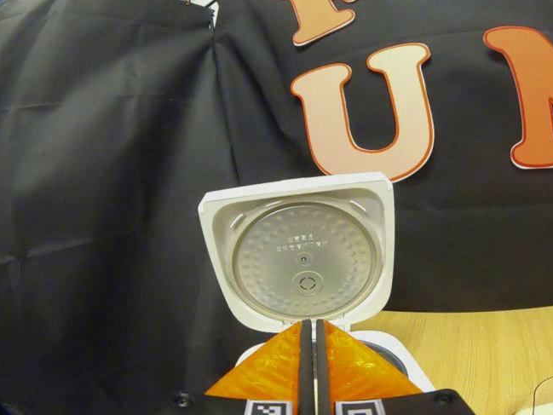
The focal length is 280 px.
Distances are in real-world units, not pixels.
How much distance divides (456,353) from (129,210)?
836 millimetres

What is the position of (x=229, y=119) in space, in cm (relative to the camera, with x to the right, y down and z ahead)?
(-15.6, -31.8, 82.8)

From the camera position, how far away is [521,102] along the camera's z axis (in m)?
0.280

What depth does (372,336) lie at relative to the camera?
34.6 cm

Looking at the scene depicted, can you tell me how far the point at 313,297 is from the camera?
36.8 centimetres

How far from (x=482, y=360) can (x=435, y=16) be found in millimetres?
783

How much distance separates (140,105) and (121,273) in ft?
1.660

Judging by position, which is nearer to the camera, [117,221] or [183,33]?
[117,221]

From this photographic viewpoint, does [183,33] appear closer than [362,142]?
No

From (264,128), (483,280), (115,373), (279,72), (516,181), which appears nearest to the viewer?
(516,181)

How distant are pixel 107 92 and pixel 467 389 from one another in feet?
3.654

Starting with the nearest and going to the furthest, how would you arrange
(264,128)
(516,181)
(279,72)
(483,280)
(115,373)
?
(516,181), (483,280), (115,373), (279,72), (264,128)

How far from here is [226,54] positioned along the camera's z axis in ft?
2.726

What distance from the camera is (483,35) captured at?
28.3 cm

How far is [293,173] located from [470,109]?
492 millimetres

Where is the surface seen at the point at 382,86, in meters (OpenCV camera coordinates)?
(0.204, -0.277, 0.466)

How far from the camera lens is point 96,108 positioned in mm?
561

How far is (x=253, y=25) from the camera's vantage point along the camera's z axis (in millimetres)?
730

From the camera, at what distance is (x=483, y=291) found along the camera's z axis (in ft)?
1.478

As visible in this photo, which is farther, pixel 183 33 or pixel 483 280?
pixel 183 33

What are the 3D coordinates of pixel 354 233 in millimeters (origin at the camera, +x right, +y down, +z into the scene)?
(96, 38, 326)

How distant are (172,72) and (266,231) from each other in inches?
28.83

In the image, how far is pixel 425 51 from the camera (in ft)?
1.237
